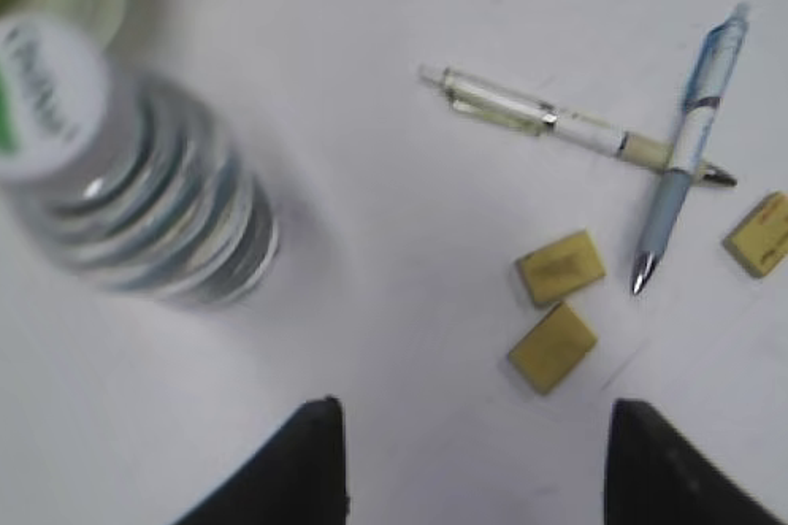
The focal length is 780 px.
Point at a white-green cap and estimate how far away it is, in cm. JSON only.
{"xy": [43, 116], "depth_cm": 14.9}
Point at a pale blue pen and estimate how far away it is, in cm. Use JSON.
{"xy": [709, 78], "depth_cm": 34.1}
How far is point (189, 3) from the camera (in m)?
0.33
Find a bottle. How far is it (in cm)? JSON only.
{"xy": [126, 180], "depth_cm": 17.6}
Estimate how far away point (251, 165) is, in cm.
32.1
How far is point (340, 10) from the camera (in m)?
0.33
